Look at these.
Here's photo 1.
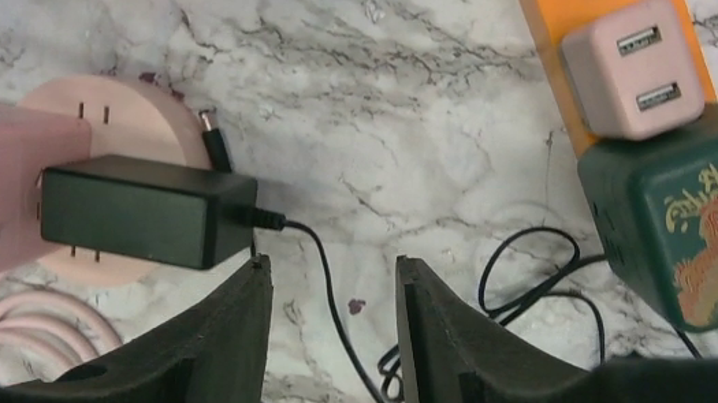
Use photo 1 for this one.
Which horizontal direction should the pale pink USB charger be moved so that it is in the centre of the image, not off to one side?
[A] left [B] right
[A]
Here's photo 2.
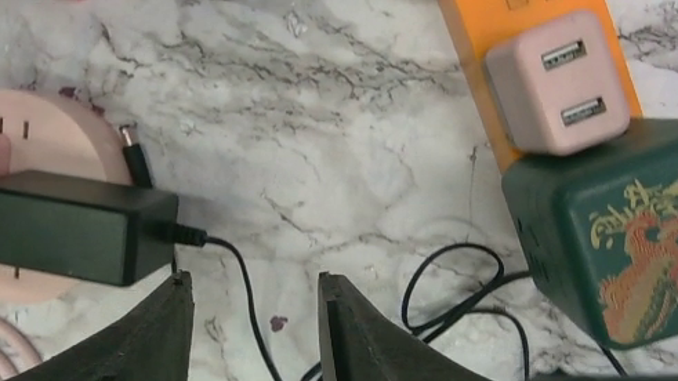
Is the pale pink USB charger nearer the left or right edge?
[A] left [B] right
[B]
